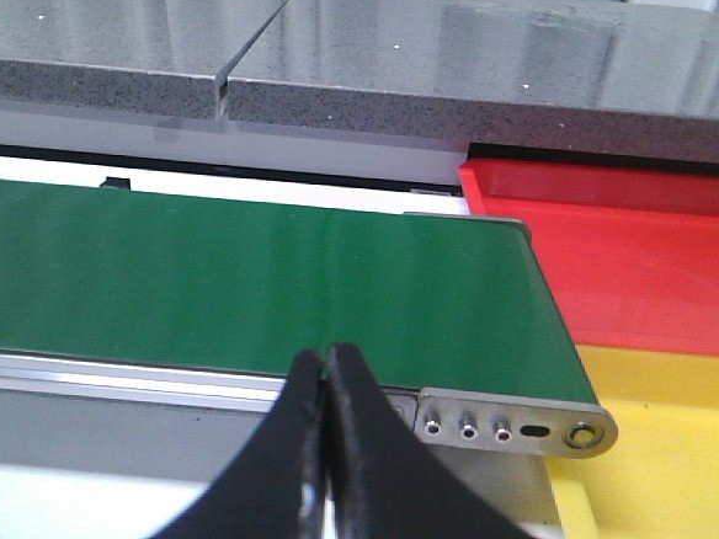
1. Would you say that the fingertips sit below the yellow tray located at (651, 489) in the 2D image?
no
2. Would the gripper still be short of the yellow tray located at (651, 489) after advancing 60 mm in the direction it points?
yes
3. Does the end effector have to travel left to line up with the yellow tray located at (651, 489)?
no
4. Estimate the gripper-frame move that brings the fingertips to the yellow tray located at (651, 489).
right: 156 mm, down: 150 mm, forward: 136 mm
